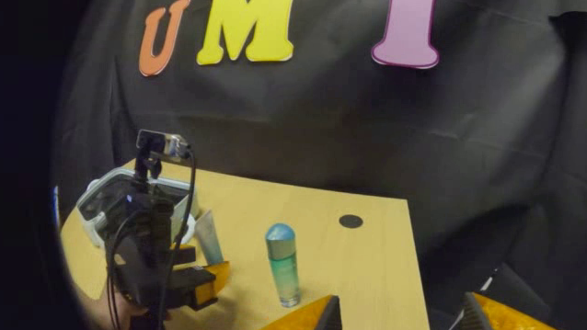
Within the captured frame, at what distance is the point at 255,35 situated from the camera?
29.89 inches

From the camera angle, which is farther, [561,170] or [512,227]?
[512,227]

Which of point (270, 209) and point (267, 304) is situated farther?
point (270, 209)

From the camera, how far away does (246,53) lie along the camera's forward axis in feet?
2.58

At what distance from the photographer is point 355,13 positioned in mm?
644

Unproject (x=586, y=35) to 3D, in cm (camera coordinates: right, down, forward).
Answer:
(73.5, -45.8, 46.3)

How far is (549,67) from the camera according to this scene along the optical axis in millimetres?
559

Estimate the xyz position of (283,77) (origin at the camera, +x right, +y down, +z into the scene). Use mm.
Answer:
(-37, -257, 769)

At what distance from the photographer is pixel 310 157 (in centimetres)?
82.8

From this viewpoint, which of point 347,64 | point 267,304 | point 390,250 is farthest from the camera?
point 347,64

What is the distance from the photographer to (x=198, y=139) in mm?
936

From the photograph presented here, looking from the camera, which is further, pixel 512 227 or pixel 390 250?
pixel 512 227

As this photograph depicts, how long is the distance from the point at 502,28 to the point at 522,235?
704 mm

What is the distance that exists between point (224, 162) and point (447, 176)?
0.66 metres

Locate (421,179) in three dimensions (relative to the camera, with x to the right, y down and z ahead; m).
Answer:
(0.341, 0.041, 0.754)

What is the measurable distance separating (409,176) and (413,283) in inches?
14.98

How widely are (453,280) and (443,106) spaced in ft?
2.19

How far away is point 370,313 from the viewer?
0.40m

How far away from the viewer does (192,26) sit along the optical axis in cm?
83.2

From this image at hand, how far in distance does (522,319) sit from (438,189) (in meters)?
0.74

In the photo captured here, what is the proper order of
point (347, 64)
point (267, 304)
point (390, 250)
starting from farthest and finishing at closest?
point (347, 64) → point (390, 250) → point (267, 304)

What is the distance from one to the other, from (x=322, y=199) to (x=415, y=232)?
0.999 feet

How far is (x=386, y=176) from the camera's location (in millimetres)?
781
